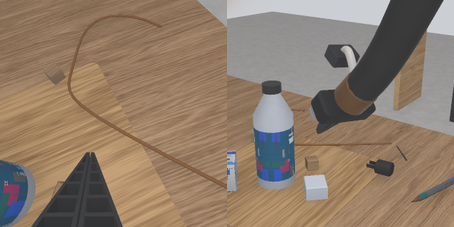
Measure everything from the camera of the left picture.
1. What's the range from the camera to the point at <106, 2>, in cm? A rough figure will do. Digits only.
30
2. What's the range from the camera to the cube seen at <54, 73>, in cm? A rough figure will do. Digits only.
21
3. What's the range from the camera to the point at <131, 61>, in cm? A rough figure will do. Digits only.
24
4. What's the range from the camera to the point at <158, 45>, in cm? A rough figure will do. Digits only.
25
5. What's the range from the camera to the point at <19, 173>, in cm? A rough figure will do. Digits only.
15
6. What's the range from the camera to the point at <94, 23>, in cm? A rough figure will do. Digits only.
27
